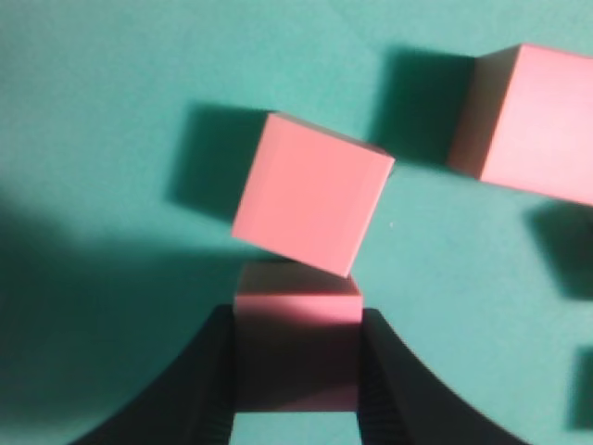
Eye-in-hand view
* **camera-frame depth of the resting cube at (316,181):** 104 mm
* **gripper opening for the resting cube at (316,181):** 30 mm
